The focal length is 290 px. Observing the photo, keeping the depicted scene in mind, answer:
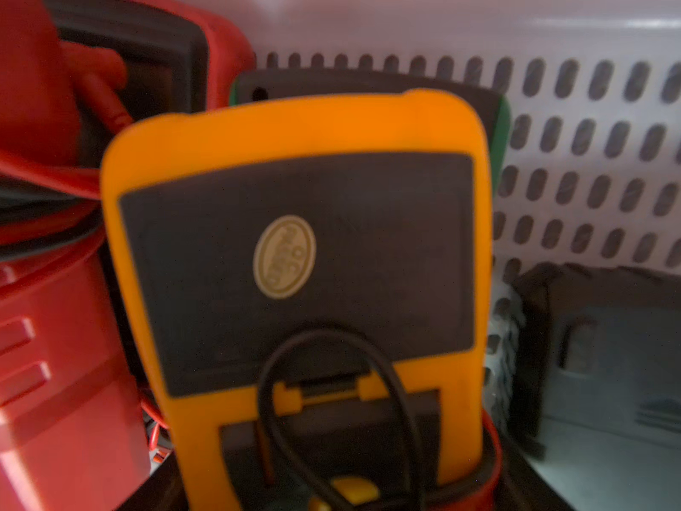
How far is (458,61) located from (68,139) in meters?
0.12

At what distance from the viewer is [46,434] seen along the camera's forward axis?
8.3cm

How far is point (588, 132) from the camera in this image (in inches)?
3.67

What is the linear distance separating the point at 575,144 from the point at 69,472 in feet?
0.63

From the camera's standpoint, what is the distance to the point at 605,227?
0.10 m

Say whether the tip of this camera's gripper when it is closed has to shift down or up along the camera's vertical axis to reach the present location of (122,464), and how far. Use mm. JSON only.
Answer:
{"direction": "down", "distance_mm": 24}

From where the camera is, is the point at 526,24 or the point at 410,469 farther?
the point at 526,24

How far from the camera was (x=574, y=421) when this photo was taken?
78 millimetres

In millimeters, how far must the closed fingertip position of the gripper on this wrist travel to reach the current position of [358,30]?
124

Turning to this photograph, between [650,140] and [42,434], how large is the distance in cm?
20.0

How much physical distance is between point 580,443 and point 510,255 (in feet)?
0.19

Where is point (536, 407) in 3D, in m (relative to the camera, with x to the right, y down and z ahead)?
(0.056, 0.040, 0.081)

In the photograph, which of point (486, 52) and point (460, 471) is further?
point (486, 52)

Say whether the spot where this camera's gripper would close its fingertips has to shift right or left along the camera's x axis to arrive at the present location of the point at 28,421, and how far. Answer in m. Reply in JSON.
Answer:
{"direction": "left", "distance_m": 0.086}

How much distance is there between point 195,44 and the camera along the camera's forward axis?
0.289 ft

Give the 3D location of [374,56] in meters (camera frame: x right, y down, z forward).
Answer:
(0.012, -0.068, 0.104)

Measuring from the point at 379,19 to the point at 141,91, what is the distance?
8.3cm

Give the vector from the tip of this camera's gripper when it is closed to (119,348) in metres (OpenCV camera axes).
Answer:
(-0.077, -0.019, 0.003)

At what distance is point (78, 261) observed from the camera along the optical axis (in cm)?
7.7

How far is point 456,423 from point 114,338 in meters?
0.11

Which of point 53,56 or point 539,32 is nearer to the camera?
point 53,56

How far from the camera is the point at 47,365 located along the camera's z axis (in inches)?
3.11

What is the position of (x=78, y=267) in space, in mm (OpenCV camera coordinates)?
(-72, 3, 80)

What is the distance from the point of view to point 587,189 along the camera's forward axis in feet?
0.32

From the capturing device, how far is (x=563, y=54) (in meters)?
0.09
